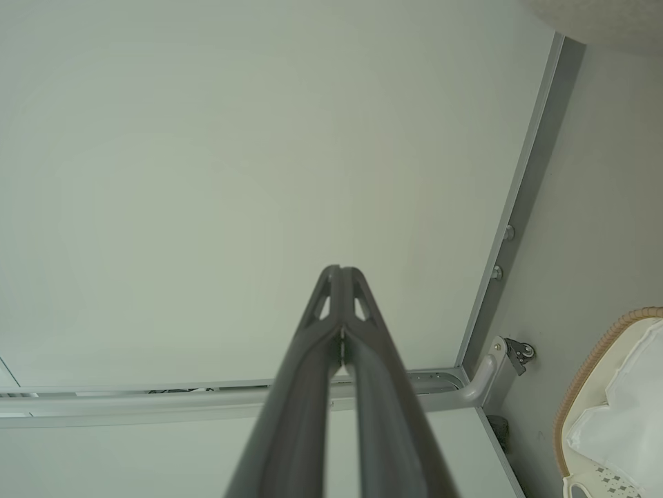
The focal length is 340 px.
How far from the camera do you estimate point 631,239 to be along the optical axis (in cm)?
49.9

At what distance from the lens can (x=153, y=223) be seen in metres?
0.651

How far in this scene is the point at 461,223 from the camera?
71.7cm

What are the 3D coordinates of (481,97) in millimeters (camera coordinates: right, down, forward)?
(264, -267, 588)

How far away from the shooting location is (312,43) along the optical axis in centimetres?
53.1

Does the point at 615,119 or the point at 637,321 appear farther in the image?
the point at 615,119

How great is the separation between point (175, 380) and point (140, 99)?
677mm

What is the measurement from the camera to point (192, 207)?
64.6 centimetres

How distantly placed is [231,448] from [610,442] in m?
0.669

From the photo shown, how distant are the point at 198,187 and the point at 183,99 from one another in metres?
0.152

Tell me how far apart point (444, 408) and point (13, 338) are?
1.021 metres

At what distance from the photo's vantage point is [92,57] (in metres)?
0.508

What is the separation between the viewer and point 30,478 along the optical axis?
2.066ft

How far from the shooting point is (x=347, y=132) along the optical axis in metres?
0.604

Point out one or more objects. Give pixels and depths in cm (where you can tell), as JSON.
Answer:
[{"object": "basket", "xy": [592, 359], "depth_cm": 40.6}, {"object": "castor", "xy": [520, 351], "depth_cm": 71.7}, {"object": "seat", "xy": [648, 21]}]

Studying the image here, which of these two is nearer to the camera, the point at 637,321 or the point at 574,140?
the point at 637,321

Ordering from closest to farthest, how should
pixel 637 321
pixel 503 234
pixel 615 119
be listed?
pixel 637 321, pixel 615 119, pixel 503 234

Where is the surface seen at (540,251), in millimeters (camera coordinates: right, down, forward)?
(440, 5, 705)
